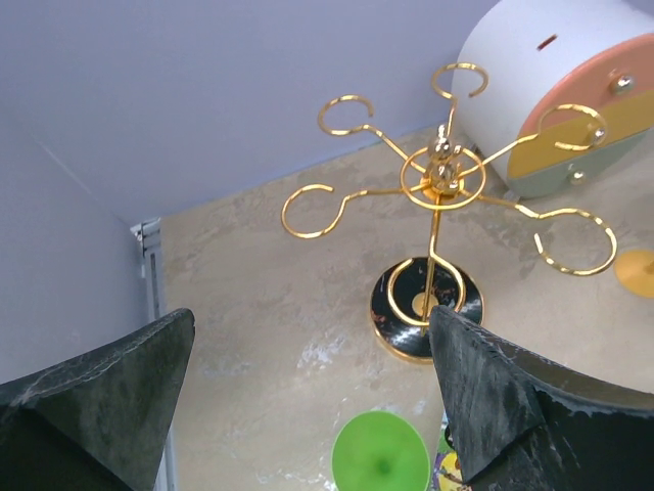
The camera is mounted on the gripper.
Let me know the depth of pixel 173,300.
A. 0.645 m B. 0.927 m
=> A. 0.645 m
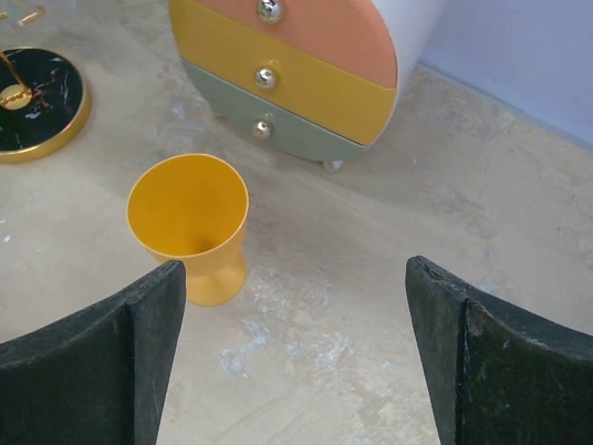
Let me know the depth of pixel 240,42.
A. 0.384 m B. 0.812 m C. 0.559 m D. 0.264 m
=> A. 0.384 m
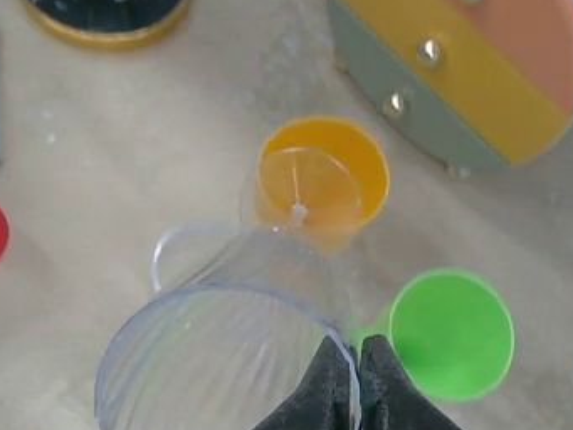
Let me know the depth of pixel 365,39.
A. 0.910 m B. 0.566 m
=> B. 0.566 m
